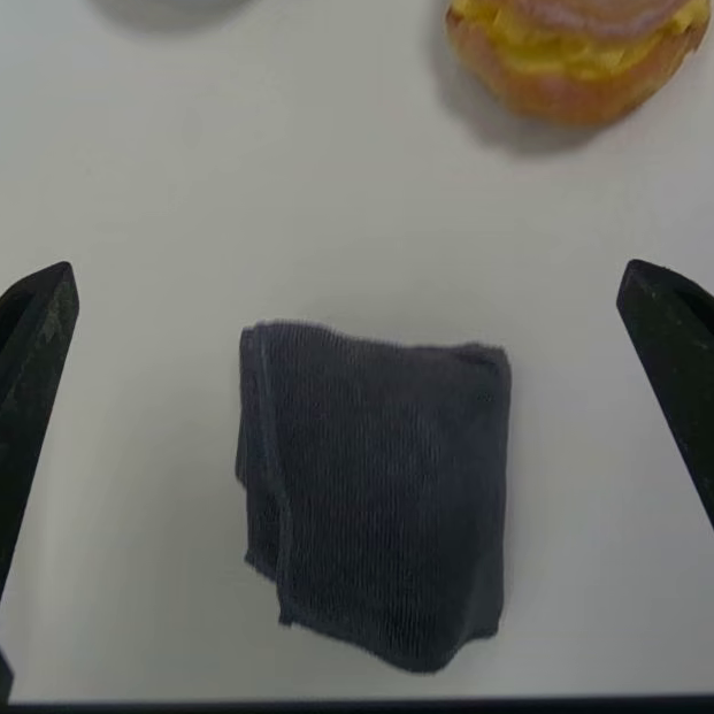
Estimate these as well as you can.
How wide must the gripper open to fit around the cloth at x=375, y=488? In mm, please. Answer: 87 mm
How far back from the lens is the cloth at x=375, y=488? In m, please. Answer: 0.227 m
